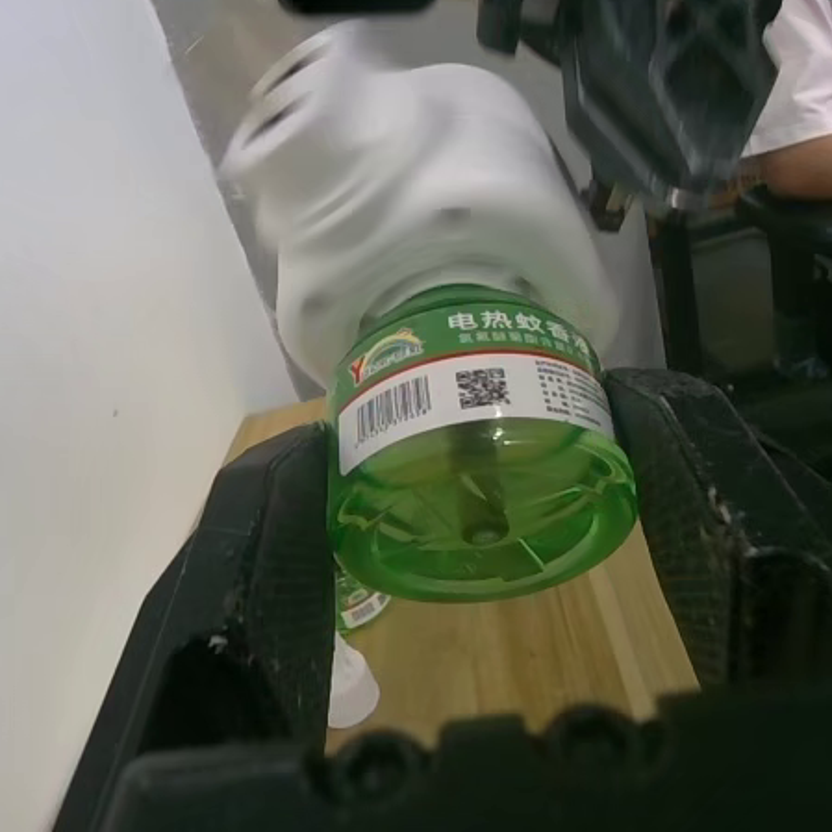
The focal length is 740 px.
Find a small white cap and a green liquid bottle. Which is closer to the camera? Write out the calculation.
Small white cap: at (356, 688), depth ≈ 30.9 cm
Green liquid bottle: at (482, 479), depth ≈ 9.0 cm
Compare the depths: 9.0 < 30.9
Closer: green liquid bottle
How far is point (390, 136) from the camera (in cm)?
10.8
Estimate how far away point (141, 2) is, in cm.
60.8
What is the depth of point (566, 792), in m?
0.05
